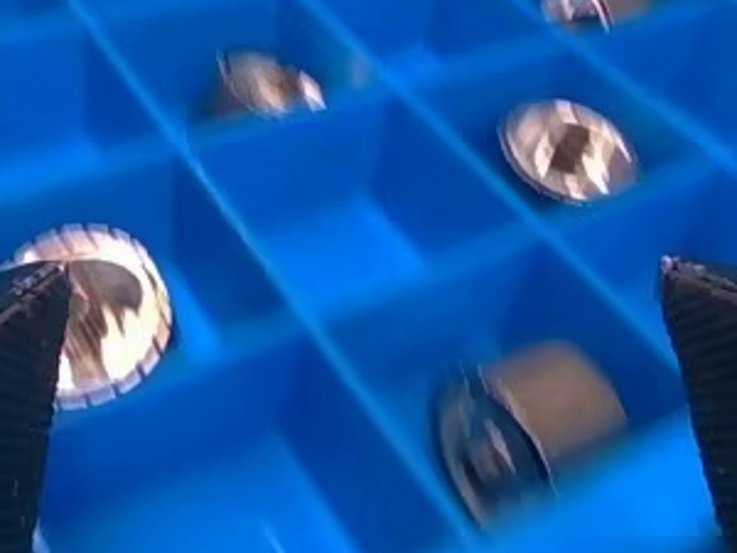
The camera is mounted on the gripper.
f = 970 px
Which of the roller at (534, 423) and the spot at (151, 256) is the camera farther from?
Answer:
the spot at (151, 256)
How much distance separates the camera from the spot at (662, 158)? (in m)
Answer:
0.245 meters
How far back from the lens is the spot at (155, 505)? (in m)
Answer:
0.189 meters
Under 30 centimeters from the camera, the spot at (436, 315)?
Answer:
yes
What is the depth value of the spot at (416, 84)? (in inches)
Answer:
9.3 inches
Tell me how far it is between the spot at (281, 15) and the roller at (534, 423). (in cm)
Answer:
13.3 centimeters
